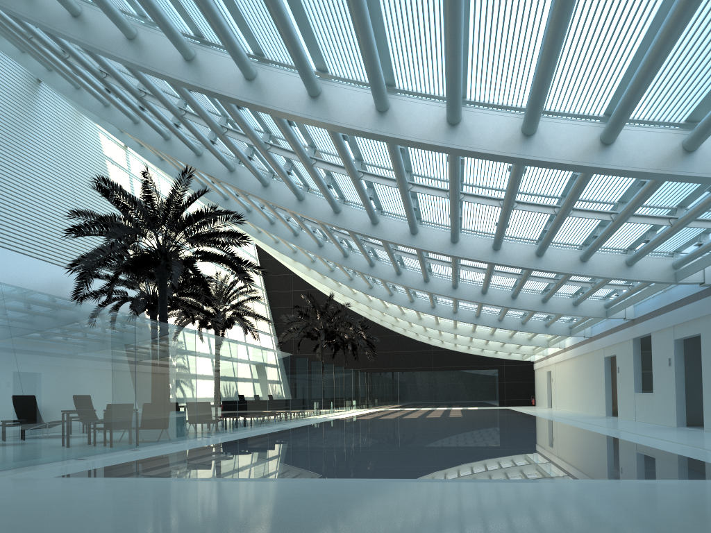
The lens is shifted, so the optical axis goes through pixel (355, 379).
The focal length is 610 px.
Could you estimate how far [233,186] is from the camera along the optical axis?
14.8 m

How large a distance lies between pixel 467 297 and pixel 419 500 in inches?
595

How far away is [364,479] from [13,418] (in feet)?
17.4

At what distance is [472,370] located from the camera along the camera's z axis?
42.9 metres

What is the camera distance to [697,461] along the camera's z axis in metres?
8.38

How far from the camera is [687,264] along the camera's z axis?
13.1 m

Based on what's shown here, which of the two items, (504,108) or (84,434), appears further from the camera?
(84,434)

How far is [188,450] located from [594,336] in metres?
18.3

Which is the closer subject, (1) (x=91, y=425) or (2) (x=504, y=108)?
(2) (x=504, y=108)

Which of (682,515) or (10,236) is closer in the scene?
(682,515)

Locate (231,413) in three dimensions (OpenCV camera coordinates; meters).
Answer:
(-3.50, 0.97, 17.12)

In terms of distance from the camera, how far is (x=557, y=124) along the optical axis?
7593mm

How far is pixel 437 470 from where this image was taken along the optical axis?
799 cm

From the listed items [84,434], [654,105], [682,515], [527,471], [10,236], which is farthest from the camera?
[654,105]

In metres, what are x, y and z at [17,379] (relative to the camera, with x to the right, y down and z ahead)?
(-4.91, 0.00, 8.79)

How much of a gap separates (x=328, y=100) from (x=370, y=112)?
1.95 ft

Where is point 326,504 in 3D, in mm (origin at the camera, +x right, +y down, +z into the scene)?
(-254, 1108, 5329)

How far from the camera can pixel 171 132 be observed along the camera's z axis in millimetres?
15100

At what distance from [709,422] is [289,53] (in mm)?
11842

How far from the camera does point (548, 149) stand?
7608 mm

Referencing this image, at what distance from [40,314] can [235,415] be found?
27.7ft

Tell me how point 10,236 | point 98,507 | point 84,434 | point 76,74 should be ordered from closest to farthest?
1. point 98,507
2. point 84,434
3. point 76,74
4. point 10,236

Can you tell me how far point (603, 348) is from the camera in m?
23.0
